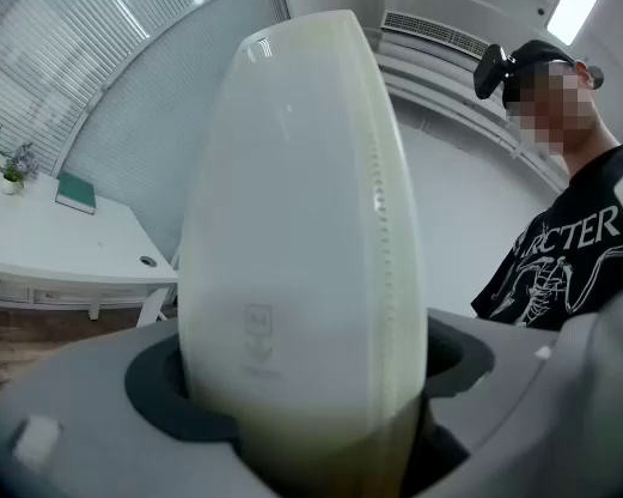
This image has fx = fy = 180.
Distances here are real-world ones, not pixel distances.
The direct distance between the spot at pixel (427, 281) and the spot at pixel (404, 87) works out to 167.0 centimeters.
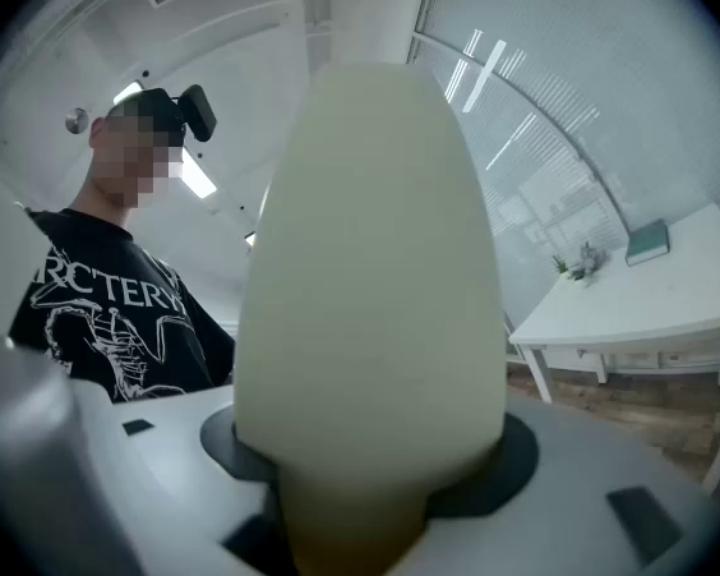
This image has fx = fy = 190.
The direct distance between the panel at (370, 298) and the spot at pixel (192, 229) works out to 325.9 centimeters.
